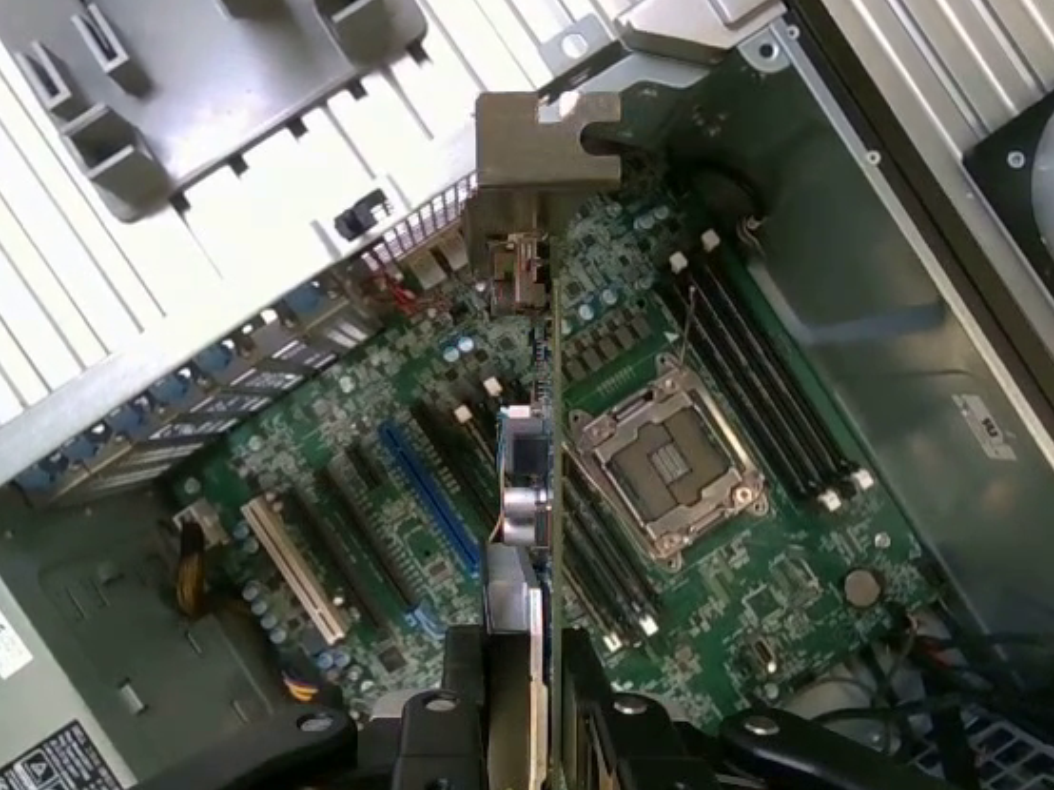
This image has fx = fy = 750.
Looking at the gripper camera image, is the processor socket narrower than 60 millimeters? Answer yes or no. no
left or right: which way should the motherboard near column 741, row 553 move to be centred horizontally in the shot? left
